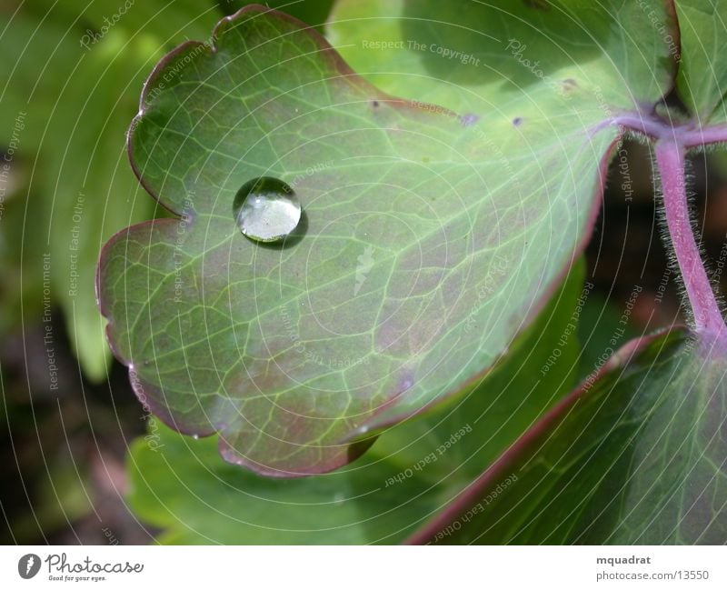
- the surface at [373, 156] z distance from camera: 6.9 centimeters
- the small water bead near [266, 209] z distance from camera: 6.8 centimeters
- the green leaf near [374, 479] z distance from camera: 7.2 centimeters
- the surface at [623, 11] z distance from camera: 6.9 centimeters
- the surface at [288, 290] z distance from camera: 6.8 centimeters
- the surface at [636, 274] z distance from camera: 7.3 centimeters
